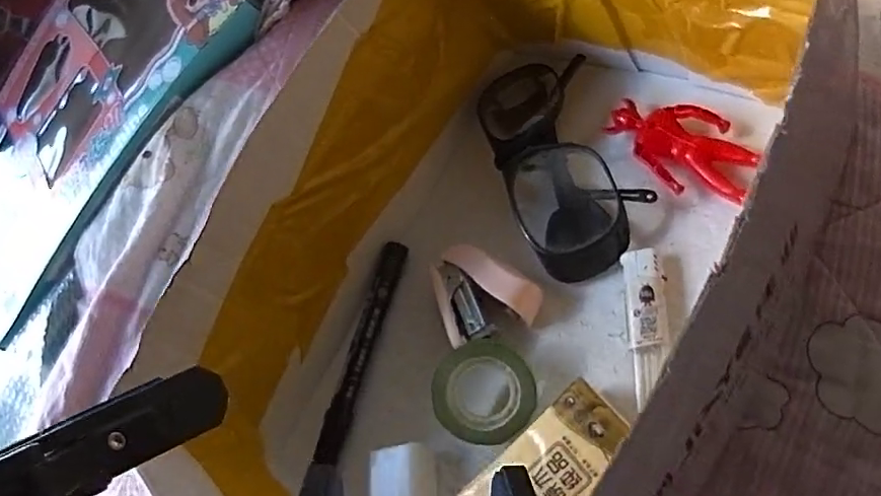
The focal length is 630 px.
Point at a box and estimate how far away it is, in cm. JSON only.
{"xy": [687, 4], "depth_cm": 23.9}
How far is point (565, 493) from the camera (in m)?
0.238
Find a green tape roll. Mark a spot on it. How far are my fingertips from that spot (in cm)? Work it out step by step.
Where the fingertips would meet: pixel (412, 493), depth ≈ 12.9 cm
Green tape roll: pixel (485, 394), depth ≈ 29.0 cm
Forward = object depth − fingertip depth = 29.0 − 12.9 = 16.1 cm
Right of the fingertips ≈ 3.5 cm
Down from the fingertips ≈ -0.2 cm
Distance = √(forward² + right² + down²) = √(16.1² + 3.5² + (-0.2)²) = 16.5 cm
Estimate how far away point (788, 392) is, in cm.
22.3
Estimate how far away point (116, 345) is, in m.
0.525
